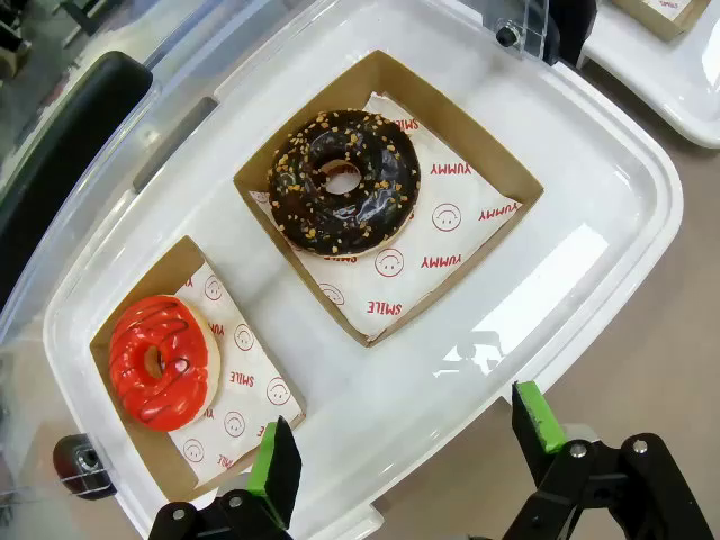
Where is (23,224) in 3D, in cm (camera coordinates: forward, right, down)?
(7.6, -8.3, -1.3)

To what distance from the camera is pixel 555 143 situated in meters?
0.227

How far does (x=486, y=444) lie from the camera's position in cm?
22.6

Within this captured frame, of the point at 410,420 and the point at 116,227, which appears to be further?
the point at 116,227

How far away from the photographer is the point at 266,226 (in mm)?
247

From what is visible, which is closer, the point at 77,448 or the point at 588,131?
the point at 588,131

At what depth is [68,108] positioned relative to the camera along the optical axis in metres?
0.068

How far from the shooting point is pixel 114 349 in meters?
0.250

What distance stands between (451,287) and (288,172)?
0.118m

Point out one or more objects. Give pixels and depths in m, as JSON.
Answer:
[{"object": "red donut", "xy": [161, 362], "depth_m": 0.256}, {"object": "nutty chocolate donut", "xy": [343, 181], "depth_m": 0.252}]

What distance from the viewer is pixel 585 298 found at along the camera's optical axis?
20.9cm

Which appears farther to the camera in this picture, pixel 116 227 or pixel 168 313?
pixel 116 227

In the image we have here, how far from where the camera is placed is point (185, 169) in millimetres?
291

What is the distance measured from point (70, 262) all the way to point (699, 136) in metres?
0.514

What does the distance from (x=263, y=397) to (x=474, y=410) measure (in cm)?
13.0

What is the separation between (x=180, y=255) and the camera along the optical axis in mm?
263

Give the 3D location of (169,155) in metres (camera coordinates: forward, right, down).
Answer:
(0.296, -0.153, -0.097)

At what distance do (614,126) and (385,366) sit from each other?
0.210 metres
